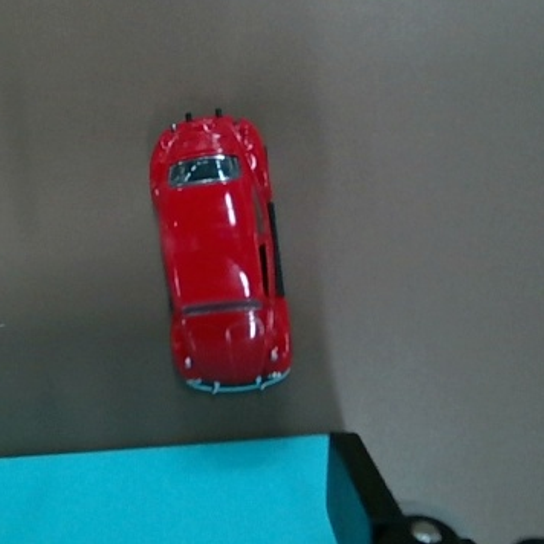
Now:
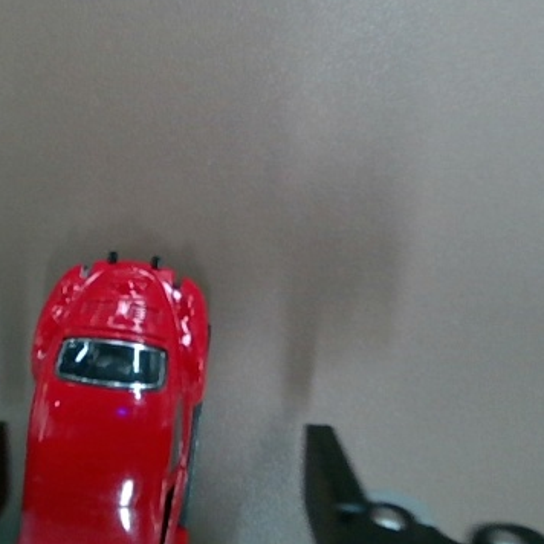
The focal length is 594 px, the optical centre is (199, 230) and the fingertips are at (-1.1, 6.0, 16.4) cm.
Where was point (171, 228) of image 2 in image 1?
[223, 87]
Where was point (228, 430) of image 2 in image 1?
[298, 216]
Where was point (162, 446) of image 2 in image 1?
[248, 216]
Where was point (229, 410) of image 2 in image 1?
[295, 201]
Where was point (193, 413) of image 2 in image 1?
[267, 206]
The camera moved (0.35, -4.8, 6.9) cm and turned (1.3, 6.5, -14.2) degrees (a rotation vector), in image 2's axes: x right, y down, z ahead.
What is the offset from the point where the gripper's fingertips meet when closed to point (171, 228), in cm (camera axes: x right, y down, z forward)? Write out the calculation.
Same point in image 1: (223, 87)
Lens distortion: small
With the camera's turn undone = (223, 87) rotated by (-1.3, -6.5, 14.2) degrees = (189, 103)
Parallax in y = 103 - 228 = -125 px
Pixels from centre = 103 - 230 = -127 px
Depth = (focal length × move down - pixels from centre × move ahead) / parallax = (594 × (-4.8) - (-127) × 6.9) / (-125) = (-2851.2 - (-876.3)) / (-125) = -1974.9 / (-125) = 15.8 cm
Right of the camera = (x - centre x) × depth / focal length = (171 - 199) × 15.8 / 594 = -0.7 cm
Down from the camera = (y - centre y) × depth / focal length = (228 - 230) × 15.8 / 594 = -0.1 cm
From the fingertips = (right, down, depth) - fingertips = (-0.7, -0.1, 15.8) - (-1.1, 6.0, 16.4) = (0.4, -6.1, -0.6) cm
Would the fingertips close on that exact spot? no
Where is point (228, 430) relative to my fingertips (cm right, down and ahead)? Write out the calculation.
Same point in image 1: (298, 216)
Lens distortion: small
With the camera's turn undone = (298, 216) rotated by (-1.3, -6.5, 14.2) degrees = (229, 246)
Parallax in y = 246 - 430 = -184 px
Pixels from centre = 246 - 230 = 16 px
Depth = (focal length × move down - pixels from centre × move ahead) / parallax = (594 × (-4.8) - 16 × 6.9) / (-184) = (-2851.2 - 110.4) / (-184) = -2961.6 / (-184) = 16.1 cm
Right of the camera = (x - centre x) × depth / focal length = (228 - 199) × 16.1 / 594 = 0.8 cm
Down from the camera = (y - centre y) × depth / focal length = (430 - 230) × 16.1 / 594 = 5.4 cm
From the fingertips = (right, down, depth) - fingertips = (0.8, 5.4, 16.1) - (-1.1, 6.0, 16.4) = (1.9, -0.6, -0.3) cm
Would the fingertips close on that exact spot? yes
